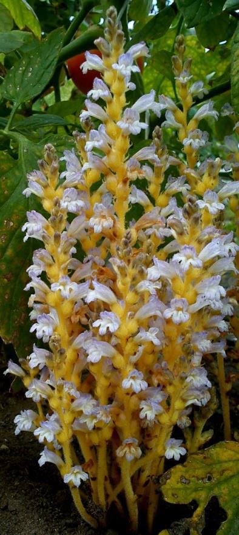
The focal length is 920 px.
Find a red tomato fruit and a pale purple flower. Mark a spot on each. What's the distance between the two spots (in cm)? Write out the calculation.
Red tomato fruit: pixel (90, 74), depth ≈ 63.5 cm
Pale purple flower: pixel (102, 215), depth ≈ 40.3 cm
Difference across the image ≈ 11.2 cm
Depth difference = 63.5 - 40.3 = 23.2 cm
Straight-line distance = sqrt(difference across the image^2 + depth difference^2) = sqrt(11.2^2 + 23.2^2) = 25.8 cm
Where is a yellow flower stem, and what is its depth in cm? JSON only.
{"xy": [224, 397], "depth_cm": 47.4}
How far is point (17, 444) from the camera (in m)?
0.51
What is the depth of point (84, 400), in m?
0.40
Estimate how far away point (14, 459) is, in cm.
49.8
